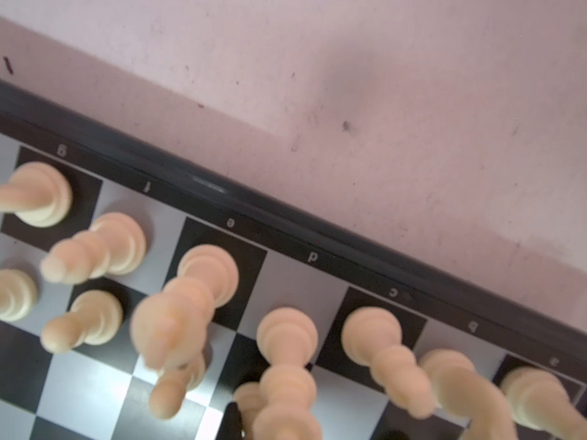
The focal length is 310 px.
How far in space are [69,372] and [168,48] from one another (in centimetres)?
11.0

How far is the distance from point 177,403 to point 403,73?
121 millimetres

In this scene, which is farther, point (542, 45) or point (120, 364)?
point (542, 45)

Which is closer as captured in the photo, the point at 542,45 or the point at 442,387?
the point at 442,387

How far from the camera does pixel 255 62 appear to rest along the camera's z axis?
4.36 inches

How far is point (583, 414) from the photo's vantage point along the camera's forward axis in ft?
0.370

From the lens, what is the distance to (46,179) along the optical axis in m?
0.082

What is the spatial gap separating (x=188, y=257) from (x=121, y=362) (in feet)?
0.143

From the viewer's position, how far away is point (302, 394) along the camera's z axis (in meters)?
0.067

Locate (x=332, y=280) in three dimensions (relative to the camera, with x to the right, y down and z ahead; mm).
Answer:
(11, 18, 100)

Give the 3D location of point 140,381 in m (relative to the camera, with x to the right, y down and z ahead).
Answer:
(-0.052, 0.051, 0.097)

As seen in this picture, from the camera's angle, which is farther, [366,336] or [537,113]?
[537,113]

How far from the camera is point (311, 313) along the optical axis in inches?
3.96

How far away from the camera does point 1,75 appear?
4.04 inches

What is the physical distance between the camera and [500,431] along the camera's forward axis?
0.079 meters

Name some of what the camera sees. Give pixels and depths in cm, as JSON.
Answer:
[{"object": "queen", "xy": [286, 397], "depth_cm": 6.5}, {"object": "cream pawn", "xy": [249, 400], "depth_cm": 8.9}, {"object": "king", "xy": [176, 319], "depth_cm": 5.3}]

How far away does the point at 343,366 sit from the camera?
10.3cm
